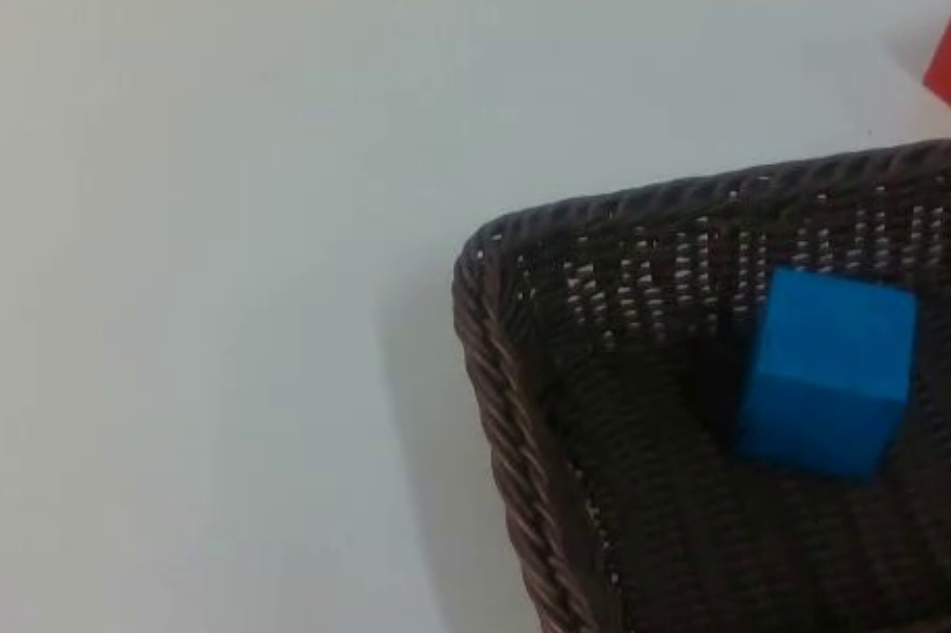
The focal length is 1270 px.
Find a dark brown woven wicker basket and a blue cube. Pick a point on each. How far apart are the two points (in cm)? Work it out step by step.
Dark brown woven wicker basket: at (710, 590), depth ~ 44.1 cm
Blue cube: at (831, 367), depth ~ 42.6 cm
Offset across the image ~ 8.5 cm
Depth offset = 44.1 - 42.6 = 1.5 cm
Distance = sqrt(offset across the image**2 + depth offset**2) = sqrt(8.5**2 + 1.5**2) = 8.6 cm
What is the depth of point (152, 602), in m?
0.448
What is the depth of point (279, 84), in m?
0.581
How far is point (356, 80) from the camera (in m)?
0.584
